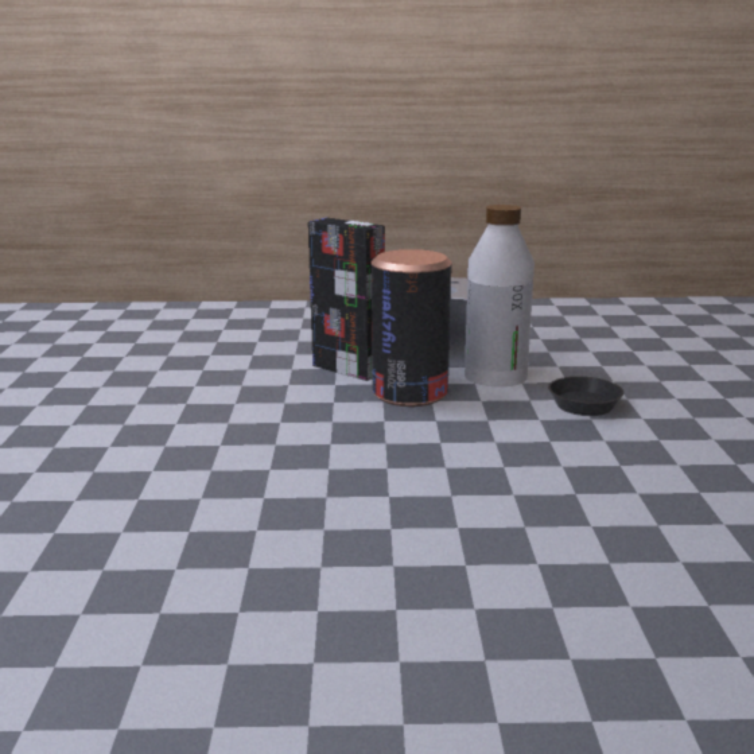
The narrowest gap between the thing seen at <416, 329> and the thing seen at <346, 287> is 0.6 inches.
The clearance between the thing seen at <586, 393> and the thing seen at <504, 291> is 1.5 inches.
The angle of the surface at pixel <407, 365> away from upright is 0°.
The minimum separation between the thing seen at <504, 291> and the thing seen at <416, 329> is 1.2 inches.
